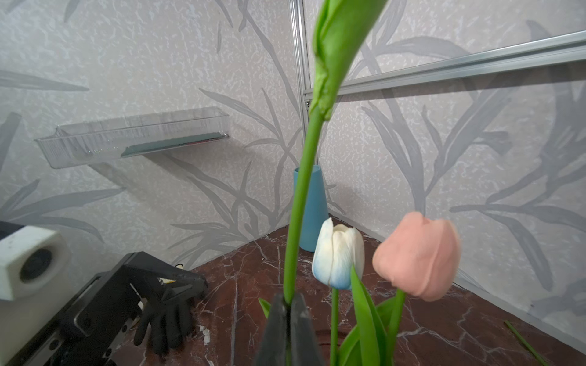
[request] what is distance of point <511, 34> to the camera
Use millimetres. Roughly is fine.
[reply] 301
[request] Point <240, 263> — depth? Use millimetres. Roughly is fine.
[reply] 579
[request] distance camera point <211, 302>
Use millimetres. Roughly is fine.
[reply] 475
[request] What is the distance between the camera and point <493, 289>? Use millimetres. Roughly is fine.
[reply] 404
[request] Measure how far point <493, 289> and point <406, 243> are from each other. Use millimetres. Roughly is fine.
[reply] 483
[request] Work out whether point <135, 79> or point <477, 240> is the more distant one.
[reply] point <135, 79>
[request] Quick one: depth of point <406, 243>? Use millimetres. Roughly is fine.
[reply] 109
